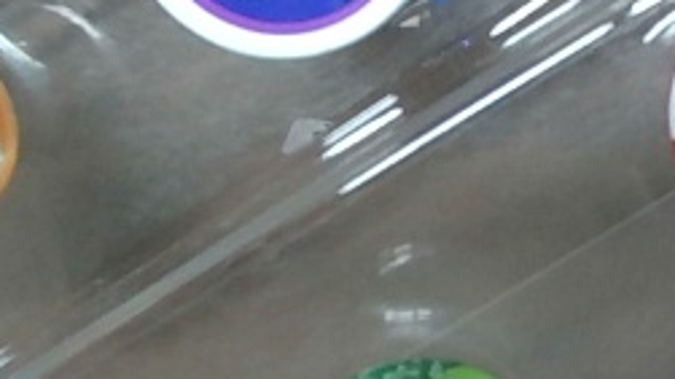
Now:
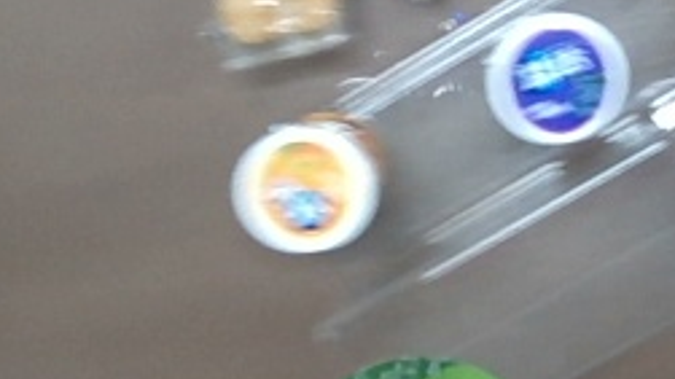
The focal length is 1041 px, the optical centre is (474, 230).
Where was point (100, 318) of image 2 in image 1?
out of view
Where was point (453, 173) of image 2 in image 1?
[236, 136]
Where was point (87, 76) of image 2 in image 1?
out of view
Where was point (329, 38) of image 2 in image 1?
out of view
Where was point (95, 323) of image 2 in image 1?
out of view
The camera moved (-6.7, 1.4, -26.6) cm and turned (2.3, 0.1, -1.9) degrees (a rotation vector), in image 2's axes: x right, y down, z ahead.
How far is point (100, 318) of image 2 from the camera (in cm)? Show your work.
Same point in image 1: out of view, so can't triangulate
Estimated depth ≈ 63.5 cm
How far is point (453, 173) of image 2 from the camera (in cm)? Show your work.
Same point in image 1: (236, 136)
Lens distortion: small
Without the rotation = (236, 136) rotated by (-2.3, -0.1, 1.9) degrees = (237, 170)
Shift in x = 237 − 453 = -216 px
Pixels from centre = 237 − 474 = -237 px
Depth = (focal length × move right − pixels from centre × move ahead) ÷ shift = (1041 × (-6.7) − (-237) × (-26.6)) ÷ (-216) = (-6974.7 − 6304.2) ÷ (-216) = -13278.9 ÷ (-216) = 61.5 cm
